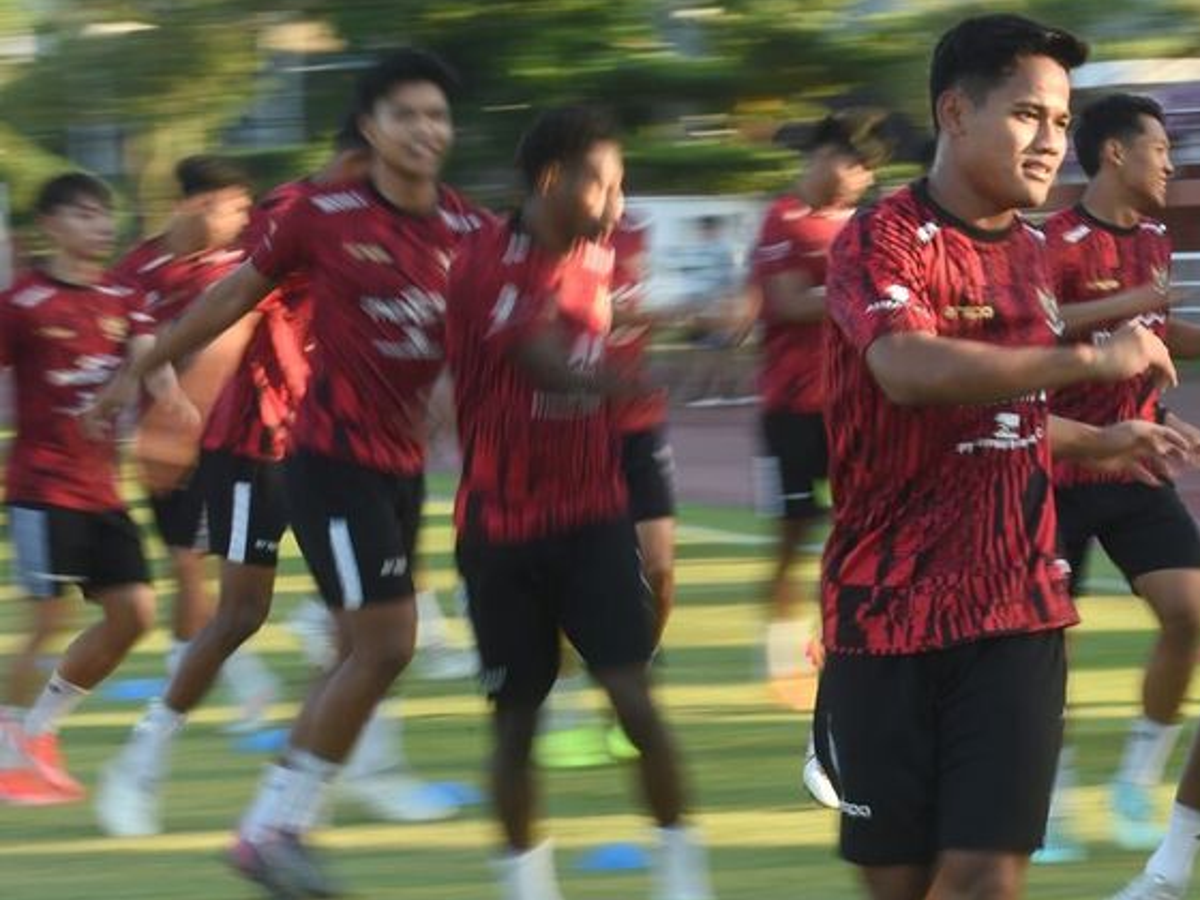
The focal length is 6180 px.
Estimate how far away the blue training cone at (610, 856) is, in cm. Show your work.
Edge pixels: (578, 860), (649, 857)
Actual span ≈ 20.7 cm
Apparent span = √((649 - 578)² + (860 - 857)²) = 71 px
Depth = focal length · actual span / apparent span = 6180 · 20.7 / 71 = 1801.8 cm
